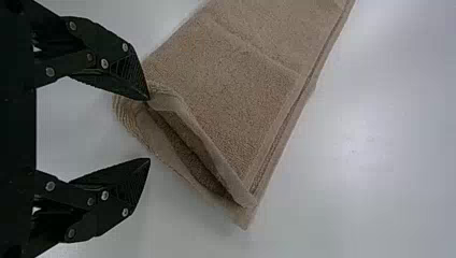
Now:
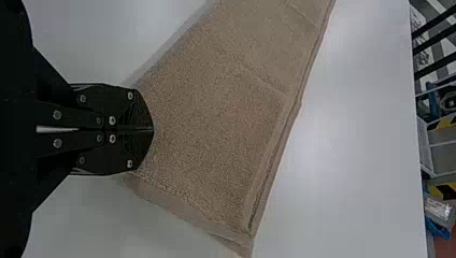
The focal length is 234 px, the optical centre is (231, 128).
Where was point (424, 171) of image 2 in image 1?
out of view
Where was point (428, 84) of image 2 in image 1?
out of view
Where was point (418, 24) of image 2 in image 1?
out of view
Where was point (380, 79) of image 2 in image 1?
[416, 63]
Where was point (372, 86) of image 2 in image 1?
[405, 73]
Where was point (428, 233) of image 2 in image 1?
out of view
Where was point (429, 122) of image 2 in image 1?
out of view
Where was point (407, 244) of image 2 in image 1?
out of view
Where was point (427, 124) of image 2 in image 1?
out of view
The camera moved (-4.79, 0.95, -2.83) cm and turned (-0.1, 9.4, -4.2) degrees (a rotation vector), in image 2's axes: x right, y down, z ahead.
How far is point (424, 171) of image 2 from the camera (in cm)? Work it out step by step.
Match in image 1: out of view, so can't triangulate
Depth ≈ 187.3 cm
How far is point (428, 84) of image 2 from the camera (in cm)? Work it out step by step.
Match in image 1: out of view, so can't triangulate
Depth ≈ 246.0 cm
